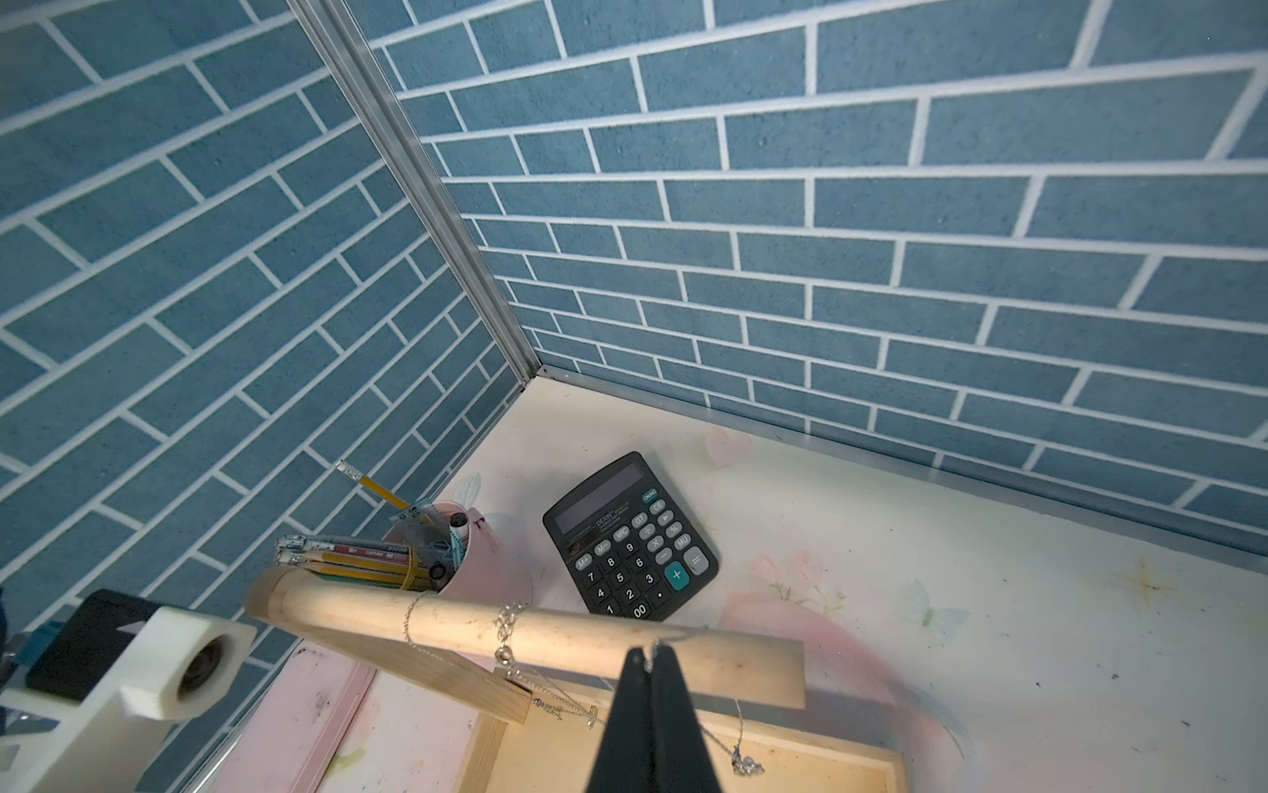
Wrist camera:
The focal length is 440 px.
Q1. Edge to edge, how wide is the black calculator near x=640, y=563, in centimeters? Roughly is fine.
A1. 12cm wide.

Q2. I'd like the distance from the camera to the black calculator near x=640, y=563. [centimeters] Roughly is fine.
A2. Around 42cm.

